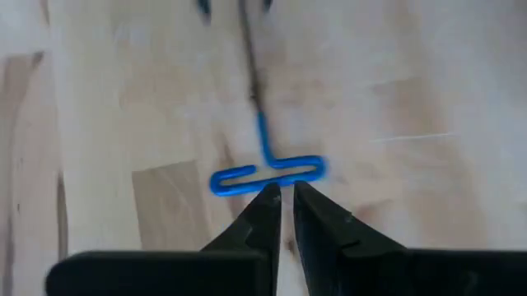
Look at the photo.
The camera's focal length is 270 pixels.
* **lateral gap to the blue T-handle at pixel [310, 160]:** right 0.022 metres
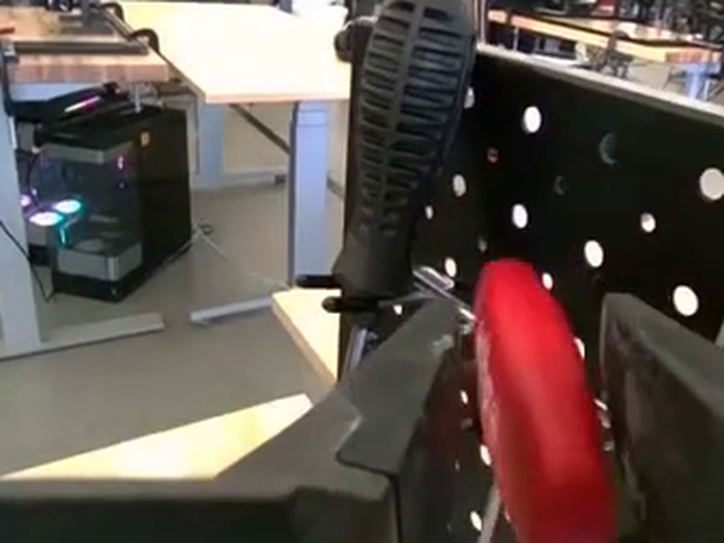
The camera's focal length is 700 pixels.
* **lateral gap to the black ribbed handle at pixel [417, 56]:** left 0.021 metres
